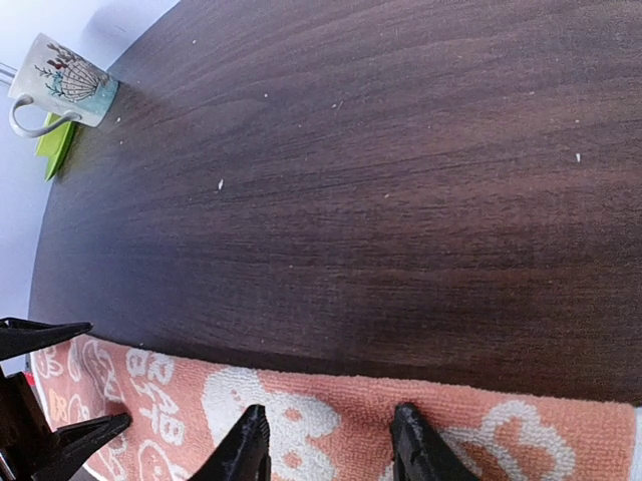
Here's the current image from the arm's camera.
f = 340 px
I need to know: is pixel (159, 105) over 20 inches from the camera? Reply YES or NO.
NO.
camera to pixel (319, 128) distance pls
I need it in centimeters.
I'd say 14.3 centimeters.
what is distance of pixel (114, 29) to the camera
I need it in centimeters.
About 37.8 centimeters from the camera.
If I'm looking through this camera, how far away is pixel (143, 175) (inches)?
Approximately 9.2 inches.
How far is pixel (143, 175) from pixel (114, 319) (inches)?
4.4 inches
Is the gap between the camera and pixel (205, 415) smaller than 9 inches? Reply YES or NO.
YES.
